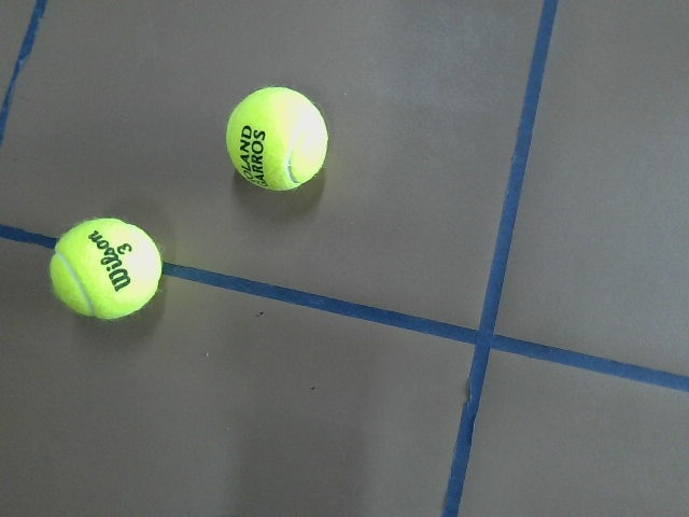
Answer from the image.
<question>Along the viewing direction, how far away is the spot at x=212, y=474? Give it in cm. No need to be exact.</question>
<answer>That's 35 cm.</answer>
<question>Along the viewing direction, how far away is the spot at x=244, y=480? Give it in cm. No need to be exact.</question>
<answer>That's 35 cm.</answer>
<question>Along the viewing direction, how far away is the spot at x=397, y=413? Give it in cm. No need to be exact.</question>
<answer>That's 34 cm.</answer>
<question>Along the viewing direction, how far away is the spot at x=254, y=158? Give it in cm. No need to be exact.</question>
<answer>That's 32 cm.</answer>
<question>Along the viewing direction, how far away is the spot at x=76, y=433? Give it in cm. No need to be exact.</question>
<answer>That's 36 cm.</answer>
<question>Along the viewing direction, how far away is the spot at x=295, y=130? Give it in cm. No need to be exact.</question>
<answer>That's 31 cm.</answer>
